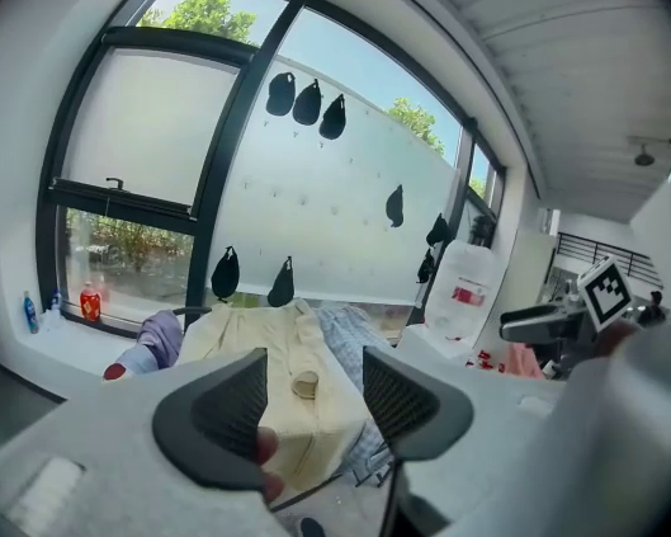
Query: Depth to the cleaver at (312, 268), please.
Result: I don't see a cleaver.
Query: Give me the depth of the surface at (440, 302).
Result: About 85.2 centimetres
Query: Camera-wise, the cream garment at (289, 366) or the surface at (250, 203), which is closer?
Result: The cream garment at (289, 366)
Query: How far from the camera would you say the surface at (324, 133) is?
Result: About 86.6 centimetres
